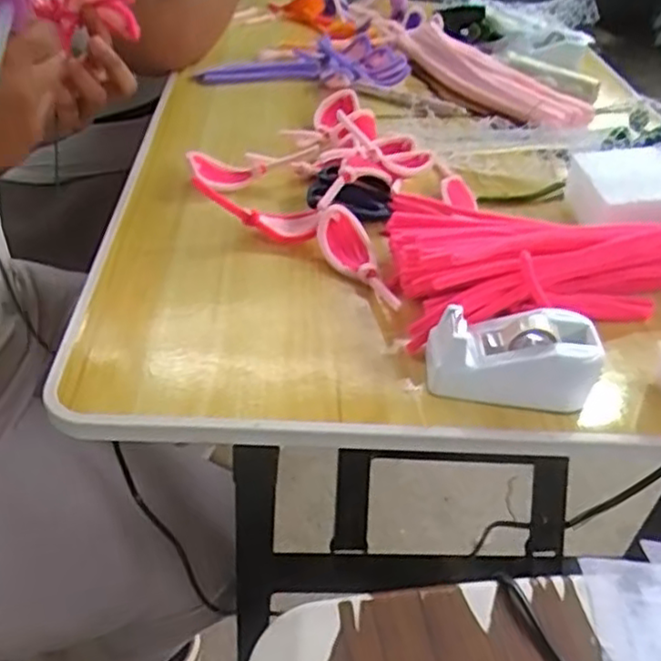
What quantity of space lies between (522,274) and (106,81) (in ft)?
1.285

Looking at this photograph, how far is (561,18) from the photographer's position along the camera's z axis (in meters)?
1.102

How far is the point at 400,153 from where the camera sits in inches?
25.37

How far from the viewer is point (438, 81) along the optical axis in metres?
0.798

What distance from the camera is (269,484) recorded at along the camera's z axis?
0.516m

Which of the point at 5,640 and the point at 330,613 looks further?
the point at 5,640

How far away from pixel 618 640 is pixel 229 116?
0.580 m

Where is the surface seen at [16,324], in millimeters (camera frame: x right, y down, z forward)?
(-290, -5, 649)

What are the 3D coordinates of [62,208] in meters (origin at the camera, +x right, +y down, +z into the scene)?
(-0.404, -0.183, 1.060)

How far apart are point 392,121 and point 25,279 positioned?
0.457 meters

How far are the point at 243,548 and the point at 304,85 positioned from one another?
20.87 inches

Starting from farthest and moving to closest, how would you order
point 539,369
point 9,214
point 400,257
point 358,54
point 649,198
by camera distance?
point 9,214, point 358,54, point 649,198, point 400,257, point 539,369

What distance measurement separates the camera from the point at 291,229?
55.9 cm

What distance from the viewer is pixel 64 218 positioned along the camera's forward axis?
41.02 inches

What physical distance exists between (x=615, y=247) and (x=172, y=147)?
1.291 ft

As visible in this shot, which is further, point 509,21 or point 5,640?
point 509,21

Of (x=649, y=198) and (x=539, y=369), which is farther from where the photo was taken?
(x=649, y=198)

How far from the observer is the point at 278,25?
971 millimetres

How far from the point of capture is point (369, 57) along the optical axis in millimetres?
850

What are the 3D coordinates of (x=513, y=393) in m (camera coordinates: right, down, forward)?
(0.112, 0.039, 0.432)

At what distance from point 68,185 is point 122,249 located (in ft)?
2.000

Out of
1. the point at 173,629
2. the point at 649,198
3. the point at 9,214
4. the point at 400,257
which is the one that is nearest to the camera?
the point at 400,257

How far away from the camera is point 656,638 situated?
347mm
